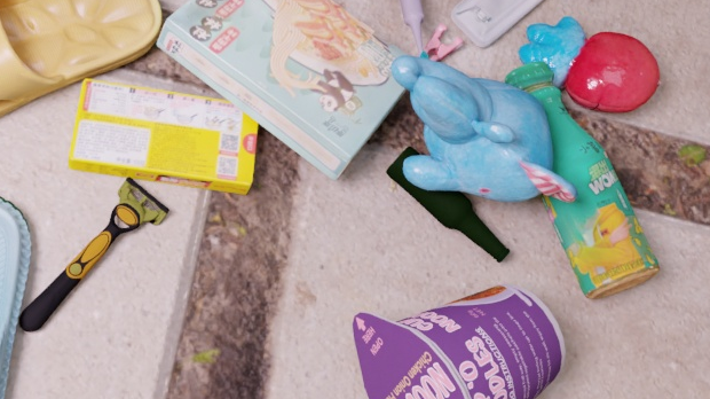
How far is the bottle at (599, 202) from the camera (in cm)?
92.3
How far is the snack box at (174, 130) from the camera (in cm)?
87.9
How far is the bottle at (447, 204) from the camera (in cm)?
90.2
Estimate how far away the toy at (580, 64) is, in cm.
99.3
